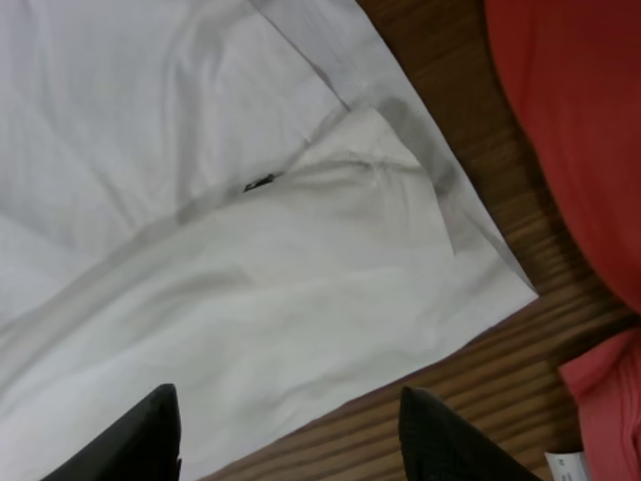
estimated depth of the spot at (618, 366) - 19.7 centimetres
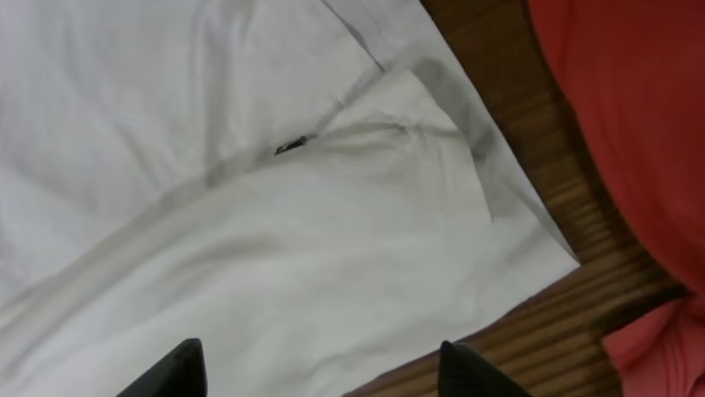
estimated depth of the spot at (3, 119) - 28.0 centimetres
